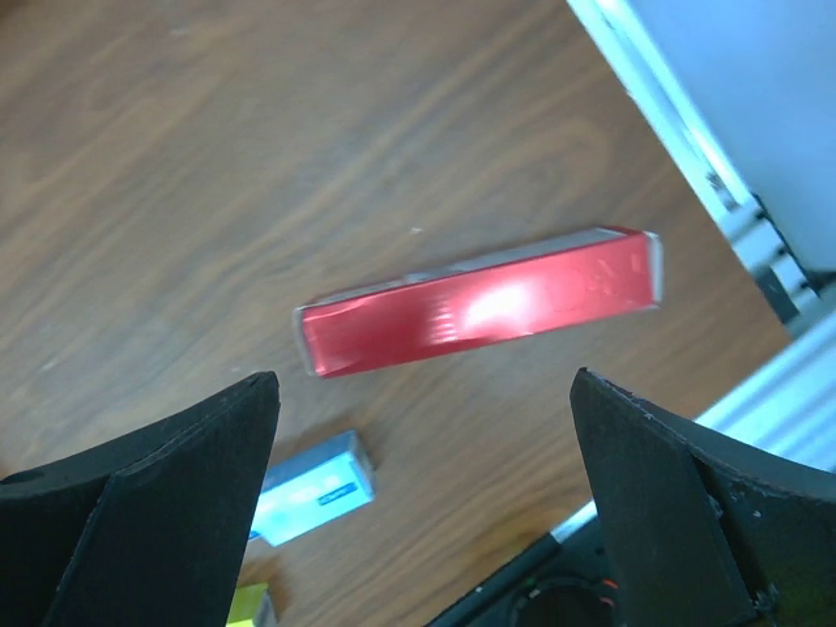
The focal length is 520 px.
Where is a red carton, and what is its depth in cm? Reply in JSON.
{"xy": [591, 274], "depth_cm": 26.9}
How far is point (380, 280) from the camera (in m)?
0.308
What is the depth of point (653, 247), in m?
0.271
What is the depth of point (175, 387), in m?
0.308
